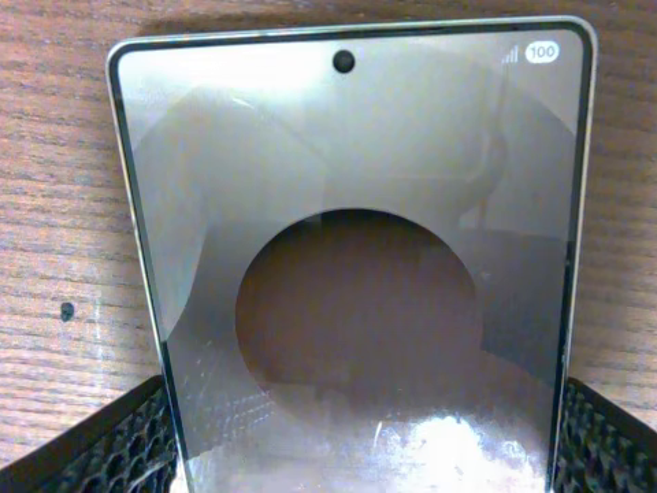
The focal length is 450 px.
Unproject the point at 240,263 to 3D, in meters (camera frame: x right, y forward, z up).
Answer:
(-0.016, 0.085, -0.003)

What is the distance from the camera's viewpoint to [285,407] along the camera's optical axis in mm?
93

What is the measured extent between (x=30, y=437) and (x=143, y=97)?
3.22 inches

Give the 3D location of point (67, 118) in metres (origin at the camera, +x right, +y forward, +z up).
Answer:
(-0.047, 0.085, 0.023)

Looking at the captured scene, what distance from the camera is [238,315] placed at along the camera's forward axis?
0.289ft

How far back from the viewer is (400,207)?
0.079m

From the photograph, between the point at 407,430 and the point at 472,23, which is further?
the point at 407,430

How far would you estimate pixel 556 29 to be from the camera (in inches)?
2.73

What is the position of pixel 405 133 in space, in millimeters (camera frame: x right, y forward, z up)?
(13, 76, 19)

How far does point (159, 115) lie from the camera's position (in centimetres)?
7.9

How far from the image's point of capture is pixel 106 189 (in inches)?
3.46

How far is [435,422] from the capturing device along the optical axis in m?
0.090

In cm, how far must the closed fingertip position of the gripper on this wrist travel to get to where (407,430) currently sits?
1.1

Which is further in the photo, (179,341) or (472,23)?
(179,341)

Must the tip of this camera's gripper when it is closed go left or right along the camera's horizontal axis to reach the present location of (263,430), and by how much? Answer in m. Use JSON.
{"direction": "left", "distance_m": 0.021}

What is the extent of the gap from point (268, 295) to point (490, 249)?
0.139ft

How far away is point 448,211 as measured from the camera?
3.09 inches

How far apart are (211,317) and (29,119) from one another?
0.160 feet

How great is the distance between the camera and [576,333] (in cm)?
8.7

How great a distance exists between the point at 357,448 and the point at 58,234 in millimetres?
74

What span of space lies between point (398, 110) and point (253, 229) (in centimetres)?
3.3

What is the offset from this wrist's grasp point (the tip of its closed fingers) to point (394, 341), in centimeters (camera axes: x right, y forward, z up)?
(0.6, -0.9, 1.5)

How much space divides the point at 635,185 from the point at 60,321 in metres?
0.117
